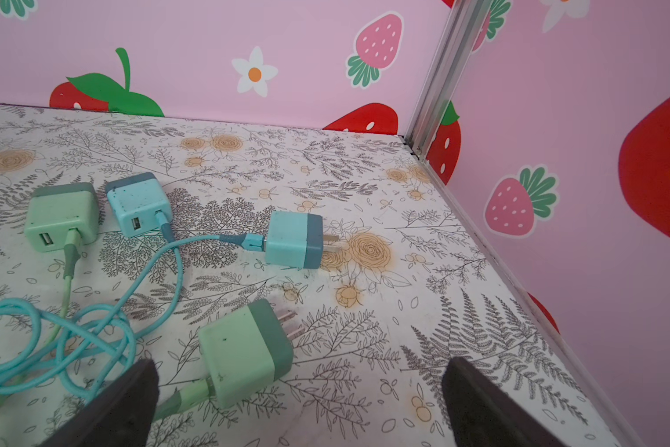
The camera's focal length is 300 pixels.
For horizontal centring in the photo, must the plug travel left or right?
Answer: Right
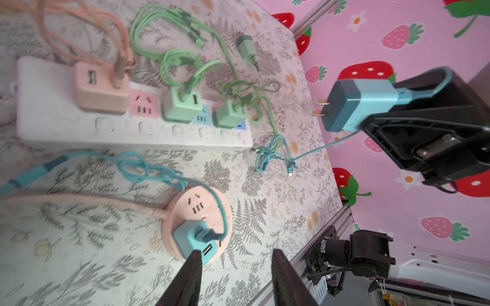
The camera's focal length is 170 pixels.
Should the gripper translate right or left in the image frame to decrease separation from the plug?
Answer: Left
